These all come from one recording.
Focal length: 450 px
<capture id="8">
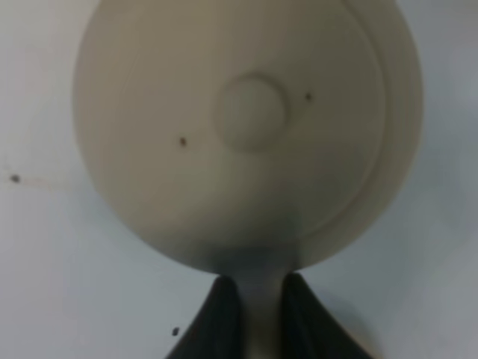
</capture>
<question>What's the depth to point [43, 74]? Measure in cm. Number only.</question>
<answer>16.7</answer>
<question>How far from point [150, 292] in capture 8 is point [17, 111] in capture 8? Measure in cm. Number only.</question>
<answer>9.1</answer>
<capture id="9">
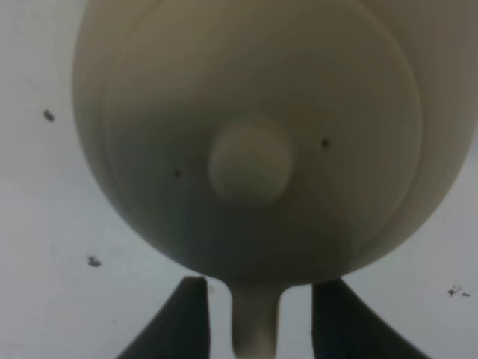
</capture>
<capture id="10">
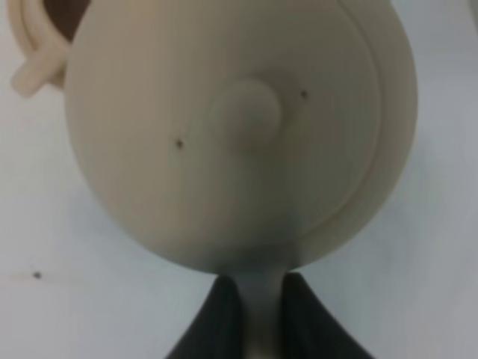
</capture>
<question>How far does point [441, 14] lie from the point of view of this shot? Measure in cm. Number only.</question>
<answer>26.7</answer>
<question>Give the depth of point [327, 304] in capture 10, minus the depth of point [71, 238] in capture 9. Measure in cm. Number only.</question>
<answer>7.9</answer>
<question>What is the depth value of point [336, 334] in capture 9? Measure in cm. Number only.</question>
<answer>8.7</answer>
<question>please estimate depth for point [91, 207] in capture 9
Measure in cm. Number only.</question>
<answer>16.6</answer>
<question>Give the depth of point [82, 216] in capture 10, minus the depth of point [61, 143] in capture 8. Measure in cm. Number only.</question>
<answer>3.0</answer>
